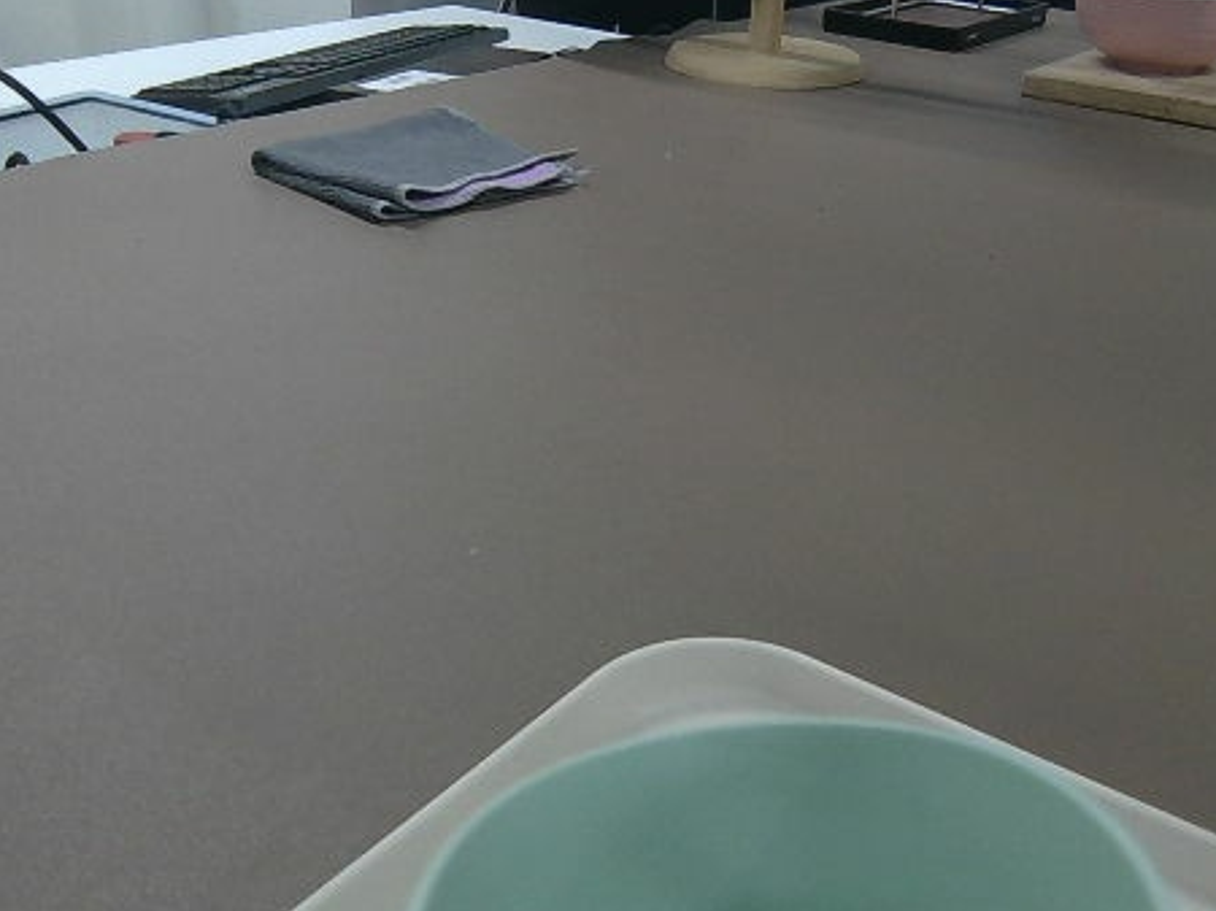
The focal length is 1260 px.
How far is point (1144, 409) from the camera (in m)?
0.434
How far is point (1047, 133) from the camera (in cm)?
79.6
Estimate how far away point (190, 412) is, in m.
0.402
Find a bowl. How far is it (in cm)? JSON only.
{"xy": [760, 885], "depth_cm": 18.6}
